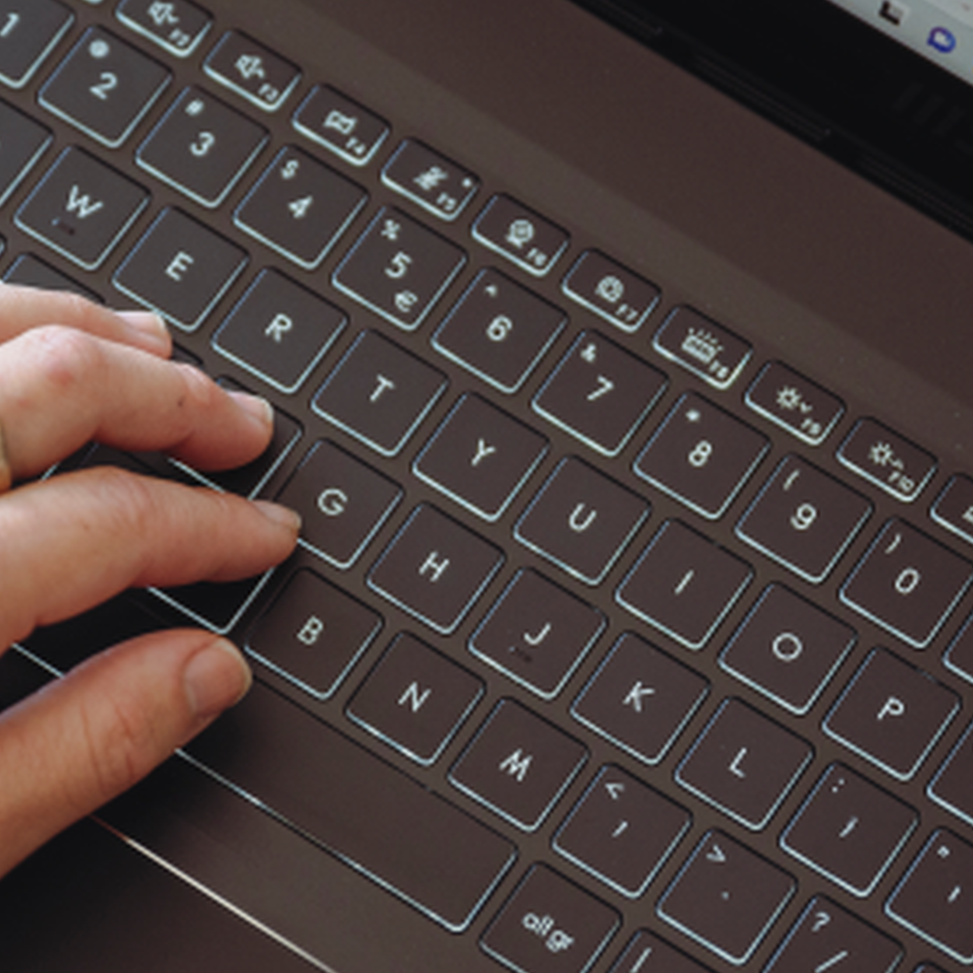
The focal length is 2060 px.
* **distance from the spacebar key at (355, 806) to pixel (488, 887):** 0.9 inches
* **camera-to-pixel (491, 715) distance:** 12.6 inches
* **pixel (491, 715) to pixel (722, 502) straight line:** 2.0 inches
* **measured depth of the spacebar key at (355, 806):** 12.5 inches
* **lens-to-pixel (488, 887) distance:** 12.5 inches
